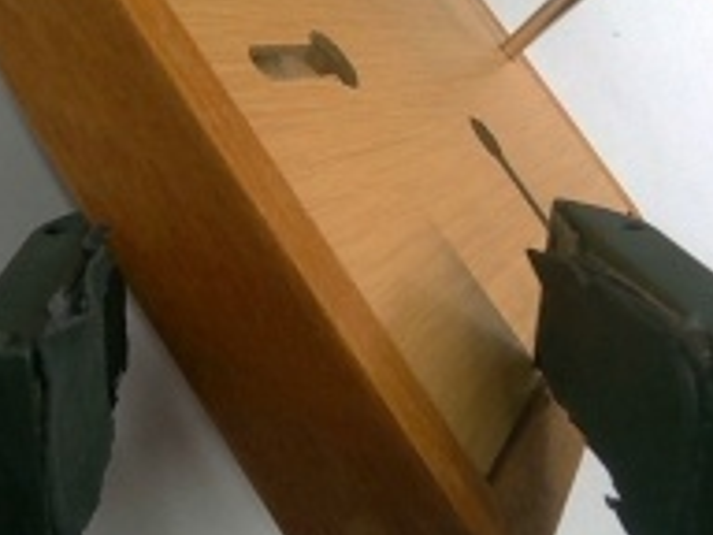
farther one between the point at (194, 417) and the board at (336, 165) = the point at (194, 417)
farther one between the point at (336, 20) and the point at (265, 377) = the point at (336, 20)
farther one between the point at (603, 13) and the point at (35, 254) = the point at (603, 13)
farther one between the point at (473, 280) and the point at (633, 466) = the point at (473, 280)
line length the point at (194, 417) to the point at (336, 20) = 0.074 metres
